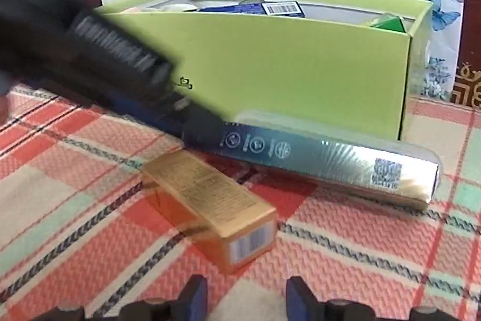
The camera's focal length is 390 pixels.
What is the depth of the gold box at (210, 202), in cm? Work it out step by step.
Actual size ≈ 3.6 cm
Edge pixels: (185, 234), (230, 178)
Size in the image = √((230 − 185)² + (234 − 178)²) = 72 px
Depth = focal length × actual size / size in the image = 390 × 3.6 / 72 = 19.5 cm
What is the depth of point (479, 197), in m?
0.215
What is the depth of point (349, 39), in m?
0.209
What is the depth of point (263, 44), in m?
0.237
